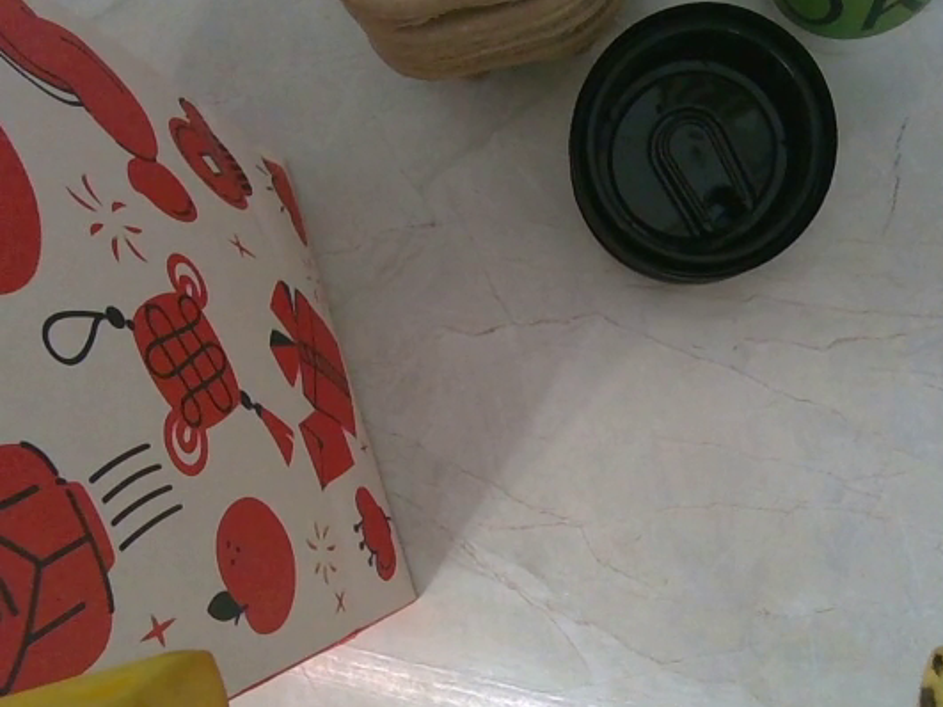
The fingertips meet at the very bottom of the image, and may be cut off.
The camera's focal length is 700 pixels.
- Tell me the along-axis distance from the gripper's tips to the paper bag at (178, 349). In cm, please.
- 10.2 cm.
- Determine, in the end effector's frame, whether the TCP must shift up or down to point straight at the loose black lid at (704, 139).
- Up.
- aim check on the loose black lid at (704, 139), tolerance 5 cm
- No.
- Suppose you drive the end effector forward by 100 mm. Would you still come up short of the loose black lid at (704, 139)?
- Yes.
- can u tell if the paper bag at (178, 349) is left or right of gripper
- Left.
